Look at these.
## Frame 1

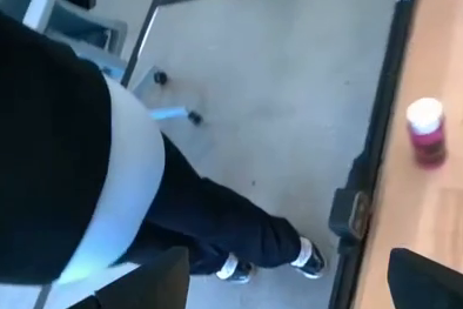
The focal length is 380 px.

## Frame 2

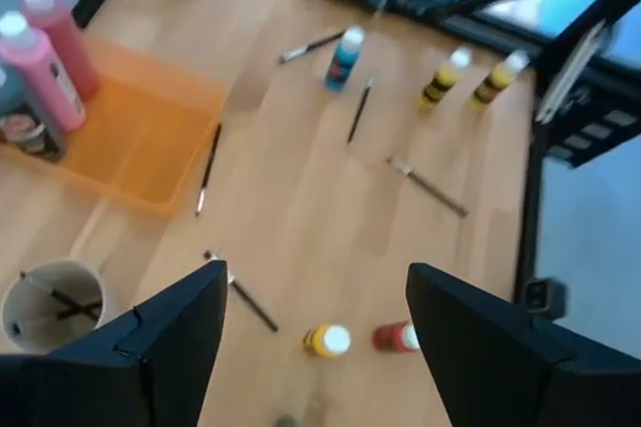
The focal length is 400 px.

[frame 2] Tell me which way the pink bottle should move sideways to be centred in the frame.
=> right
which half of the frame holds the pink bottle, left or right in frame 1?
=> right
